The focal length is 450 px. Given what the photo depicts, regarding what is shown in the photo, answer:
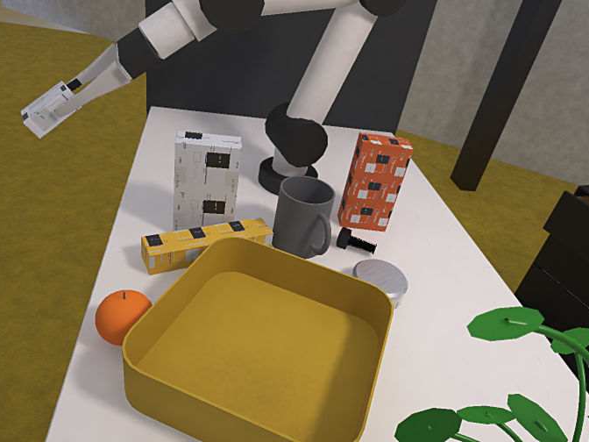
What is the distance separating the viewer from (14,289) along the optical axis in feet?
5.568

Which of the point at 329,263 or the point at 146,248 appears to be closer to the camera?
the point at 146,248

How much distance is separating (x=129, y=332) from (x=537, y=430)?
37.6cm

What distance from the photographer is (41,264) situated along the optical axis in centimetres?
182.8

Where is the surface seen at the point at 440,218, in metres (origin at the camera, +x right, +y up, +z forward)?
(0.297, 0.004, 0.914)

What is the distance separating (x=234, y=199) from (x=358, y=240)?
22.0cm

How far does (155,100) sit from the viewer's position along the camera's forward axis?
1.126 m

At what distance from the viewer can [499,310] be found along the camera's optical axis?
203 mm

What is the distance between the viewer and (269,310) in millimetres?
618

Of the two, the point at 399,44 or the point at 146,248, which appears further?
the point at 399,44

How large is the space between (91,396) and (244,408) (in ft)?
0.529

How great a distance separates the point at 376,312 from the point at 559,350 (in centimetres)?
30.4

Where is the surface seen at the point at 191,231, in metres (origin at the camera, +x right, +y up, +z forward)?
(-0.154, -0.017, 0.678)

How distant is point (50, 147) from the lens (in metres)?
2.591

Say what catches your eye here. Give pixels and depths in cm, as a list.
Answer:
- bolt (353, 242): 76.0 cm
- box (205, 179): 67.3 cm

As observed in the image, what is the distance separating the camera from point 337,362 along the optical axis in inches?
22.21

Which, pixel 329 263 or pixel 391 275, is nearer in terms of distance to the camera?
pixel 391 275

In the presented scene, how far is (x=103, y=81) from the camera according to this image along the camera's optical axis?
62.4 cm
